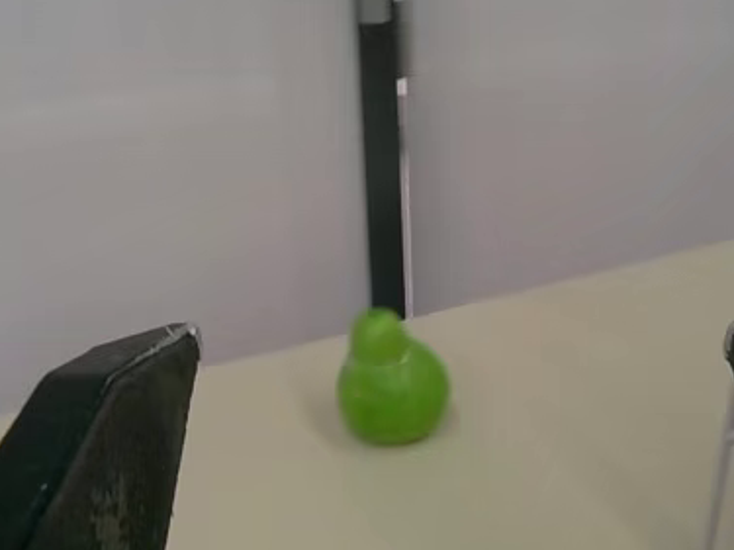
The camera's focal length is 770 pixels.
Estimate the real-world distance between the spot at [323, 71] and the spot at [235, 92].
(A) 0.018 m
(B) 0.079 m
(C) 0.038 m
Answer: B
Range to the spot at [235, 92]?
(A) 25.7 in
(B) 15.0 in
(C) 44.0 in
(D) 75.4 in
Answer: A
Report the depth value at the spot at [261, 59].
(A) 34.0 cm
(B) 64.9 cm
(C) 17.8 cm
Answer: B
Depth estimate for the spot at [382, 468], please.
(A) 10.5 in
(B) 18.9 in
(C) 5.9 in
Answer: B
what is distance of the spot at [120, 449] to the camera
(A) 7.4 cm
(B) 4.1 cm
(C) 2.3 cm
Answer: A
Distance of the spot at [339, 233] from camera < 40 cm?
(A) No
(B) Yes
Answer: A
